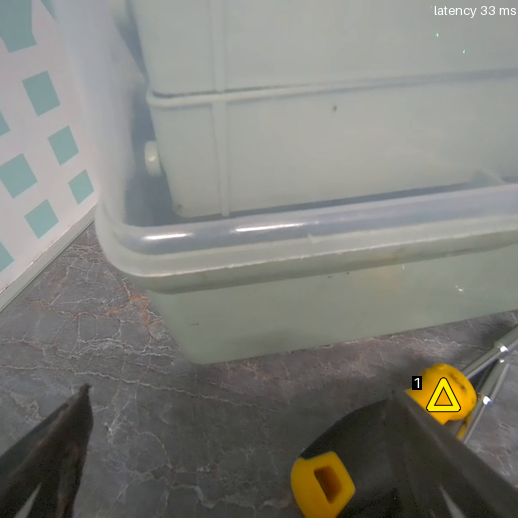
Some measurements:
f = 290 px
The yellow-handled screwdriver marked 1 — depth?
5.7 inches
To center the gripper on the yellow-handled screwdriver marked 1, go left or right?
right
